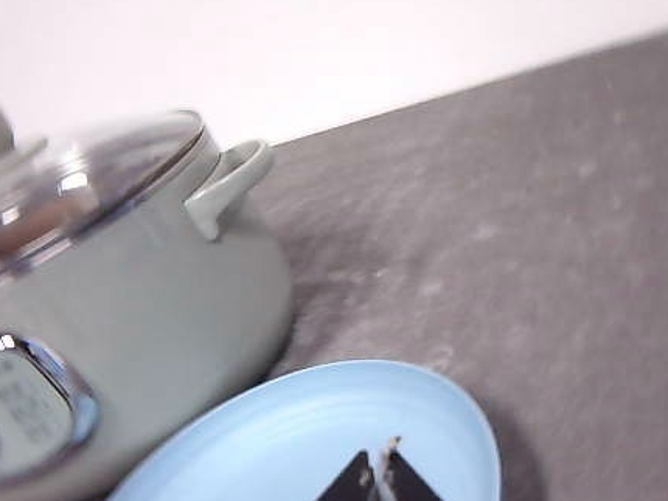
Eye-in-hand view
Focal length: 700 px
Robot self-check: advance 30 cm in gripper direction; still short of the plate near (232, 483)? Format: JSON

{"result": false}

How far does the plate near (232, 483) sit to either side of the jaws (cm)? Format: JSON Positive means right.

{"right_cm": -7.1}

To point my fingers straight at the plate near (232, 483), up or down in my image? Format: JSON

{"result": "down"}

